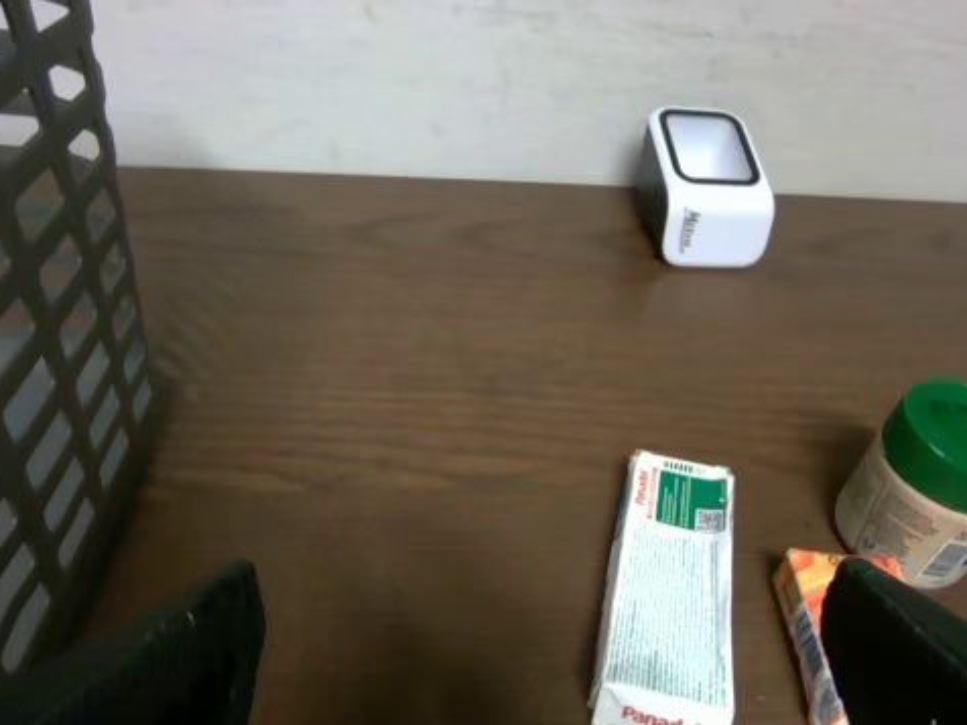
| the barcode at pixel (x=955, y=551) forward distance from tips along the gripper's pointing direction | 15.5 centimeters. |
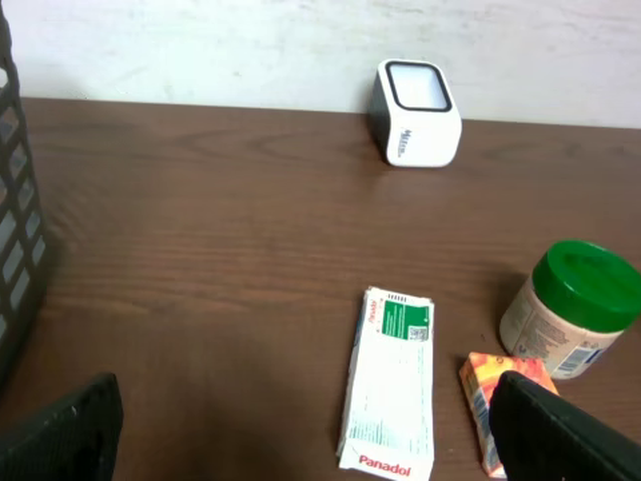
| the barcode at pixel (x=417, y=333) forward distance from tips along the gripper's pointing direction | 17.9 centimeters. |
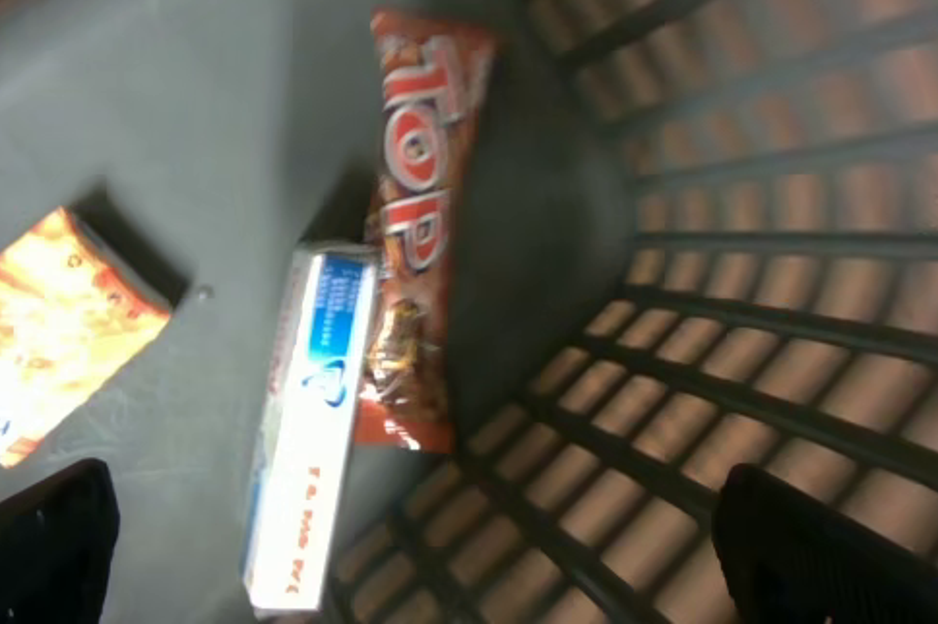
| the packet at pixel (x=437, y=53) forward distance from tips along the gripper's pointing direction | 20.0 centimeters. |
